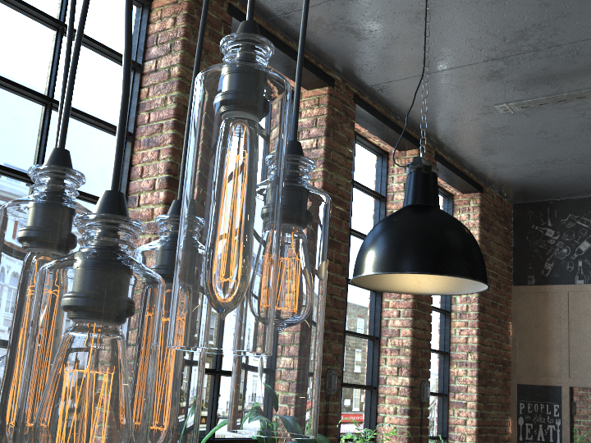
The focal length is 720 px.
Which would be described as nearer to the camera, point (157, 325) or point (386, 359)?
point (157, 325)

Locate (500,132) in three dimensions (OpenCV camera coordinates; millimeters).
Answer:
(1444, -629, 5167)

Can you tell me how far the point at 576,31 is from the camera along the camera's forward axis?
375 centimetres

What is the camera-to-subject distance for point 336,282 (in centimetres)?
418

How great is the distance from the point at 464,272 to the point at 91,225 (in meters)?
2.29

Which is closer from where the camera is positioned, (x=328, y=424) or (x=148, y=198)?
(x=148, y=198)

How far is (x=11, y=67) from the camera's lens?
285cm

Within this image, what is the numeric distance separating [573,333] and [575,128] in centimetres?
211

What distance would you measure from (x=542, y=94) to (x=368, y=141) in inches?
47.5

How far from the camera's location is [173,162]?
10.4 feet

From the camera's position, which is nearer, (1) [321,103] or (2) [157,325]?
(2) [157,325]

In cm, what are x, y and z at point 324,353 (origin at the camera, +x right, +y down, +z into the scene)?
(16, 74, 404)

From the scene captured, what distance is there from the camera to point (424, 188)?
9.30 feet

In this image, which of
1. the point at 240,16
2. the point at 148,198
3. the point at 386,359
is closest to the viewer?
the point at 148,198

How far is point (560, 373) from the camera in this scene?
20.6 ft

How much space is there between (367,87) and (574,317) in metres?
3.13

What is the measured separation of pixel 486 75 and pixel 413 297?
1589 millimetres

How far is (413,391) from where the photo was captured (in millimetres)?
4886

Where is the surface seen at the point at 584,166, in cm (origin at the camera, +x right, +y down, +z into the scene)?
(226, -43, 575)

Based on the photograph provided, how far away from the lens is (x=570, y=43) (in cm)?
386

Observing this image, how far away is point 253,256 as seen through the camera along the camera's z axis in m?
0.52

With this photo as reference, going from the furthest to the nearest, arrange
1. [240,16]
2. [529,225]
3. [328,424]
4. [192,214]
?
[529,225] → [328,424] → [240,16] → [192,214]

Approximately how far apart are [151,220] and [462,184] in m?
3.54
